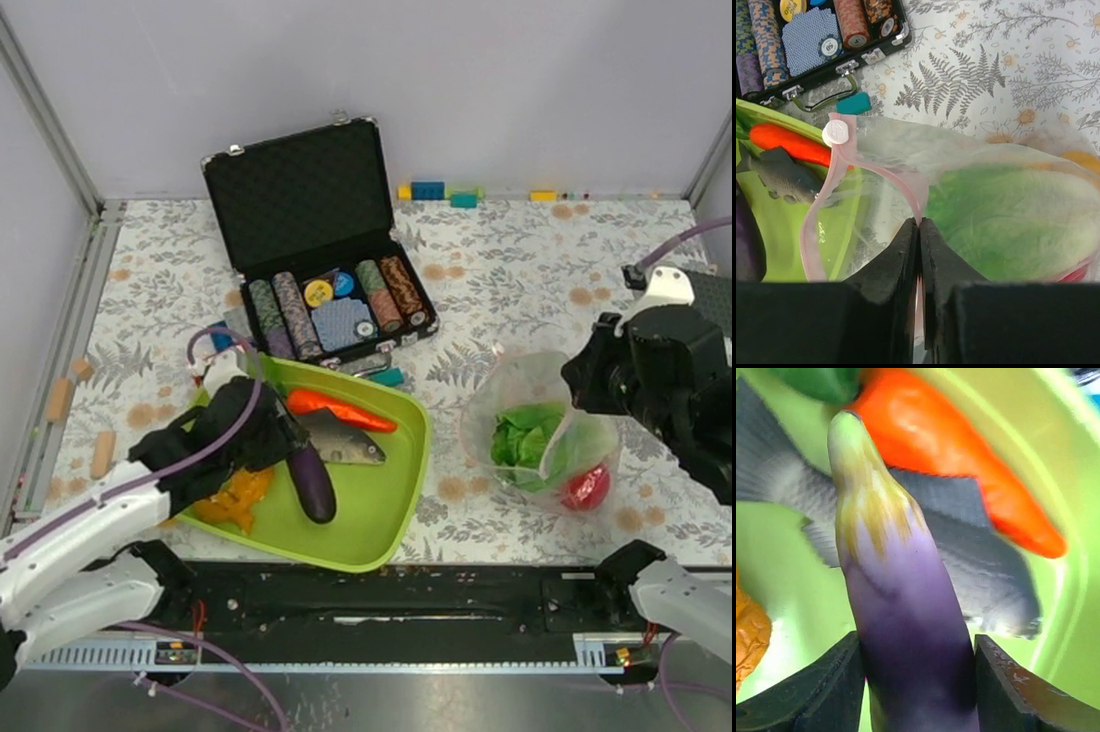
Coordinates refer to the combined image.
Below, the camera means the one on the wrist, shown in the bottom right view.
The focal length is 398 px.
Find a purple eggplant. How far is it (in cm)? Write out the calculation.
Pixel: (905, 625)
Endpoints: (855, 621), (958, 601)
Size in the image = √((958 − 855)² + (621 − 601)²) = 105 px
Real size ≈ 3.4 cm
Distance = focal length × real size / size in the image = 398 × 3.4 / 105 = 12.9 cm
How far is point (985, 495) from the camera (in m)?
0.207
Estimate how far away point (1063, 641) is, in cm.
29.5
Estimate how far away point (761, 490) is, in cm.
18.0
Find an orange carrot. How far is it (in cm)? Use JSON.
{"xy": [946, 448], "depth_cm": 18.3}
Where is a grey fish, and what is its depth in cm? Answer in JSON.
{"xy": [964, 556], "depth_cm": 20.1}
